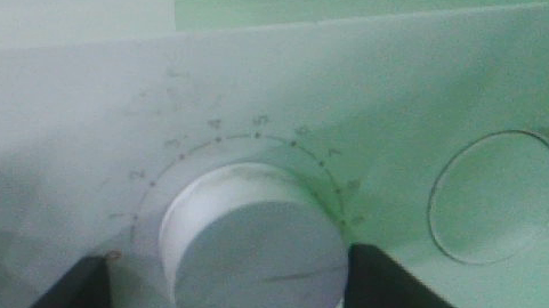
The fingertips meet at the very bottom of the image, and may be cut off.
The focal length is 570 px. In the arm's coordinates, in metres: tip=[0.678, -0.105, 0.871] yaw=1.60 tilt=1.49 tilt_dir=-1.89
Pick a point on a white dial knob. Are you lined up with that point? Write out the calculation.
White dial knob: at (252, 258)
Spot straight below the gripper: (214, 293)
Gap right in the image ≈ 0.011 m
Gap up in the image ≈ 0.010 m
Image right, in the arm's axes = (cos(yaw), sin(yaw)) = (cos(1.60), sin(1.60)) = (-0.029, 1.000)
Image up, in the arm's axes = (-sin(yaw), cos(yaw)) = (-1.000, -0.029)
Move = gap right × image right + gap up × image up = 0.011 × (-0.029, 1.000) + 0.010 × (-1.000, -0.029) = (-0.010, 0.011) m
Goal = tip + move = (0.678, -0.105) + (-0.010, 0.011) = (0.668, -0.094) m
Distance to move = √((-0.010)² + 0.011²) = 0.015 m
Lined up (within 0.02 m)? 0.015 < 0.02, so yes
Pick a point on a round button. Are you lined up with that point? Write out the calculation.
Round button: at (494, 194)
Spot straight below the gripper: (214, 293)
Gap right in the image ≈ -0.005 m (measured in the arm's xy plane; from this camera angle, the point appears right of the landing spot)
Gap up in the image ≈ 0.020 m
Image right, in the arm's axes = (cos(yaw), sin(yaw)) = (cos(1.60), sin(1.60)) = (-0.029, 1.000)
Image up, in the arm's axes = (-sin(yaw), cos(yaw)) = (-1.000, -0.029)
Move = gap right × image right + gap up × image up = -0.005 × (-0.029, 1.000) + 0.020 × (-1.000, -0.029) = (-0.020, -0.006) m
Goal = tip + move = (0.678, -0.105) + (-0.020, -0.006) = (0.658, -0.111) m
Distance to move = √((-0.020)² + (-0.006)²) = 0.021 m
Lined up (within 0.02 m)? 0.021 ≥ 0.02, so no
